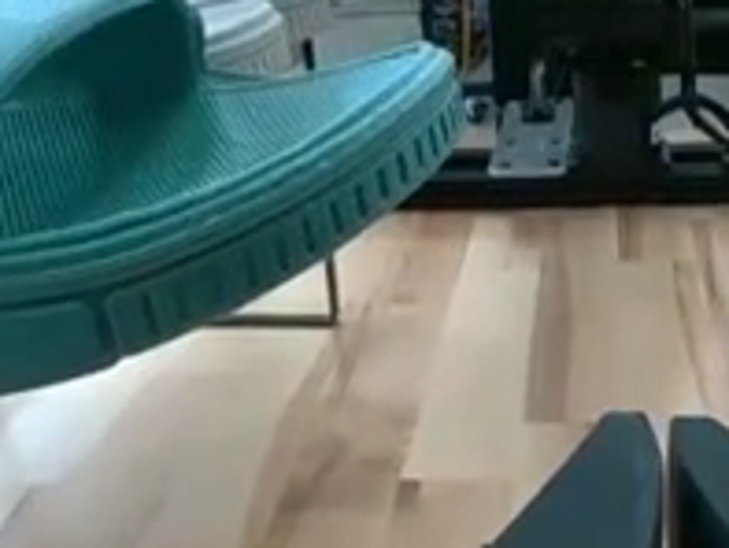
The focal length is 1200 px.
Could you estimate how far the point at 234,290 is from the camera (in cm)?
19.7

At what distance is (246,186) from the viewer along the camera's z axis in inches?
7.89

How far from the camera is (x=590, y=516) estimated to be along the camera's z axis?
8.1 centimetres

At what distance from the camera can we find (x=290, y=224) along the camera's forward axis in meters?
0.20

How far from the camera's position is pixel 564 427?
41.9cm
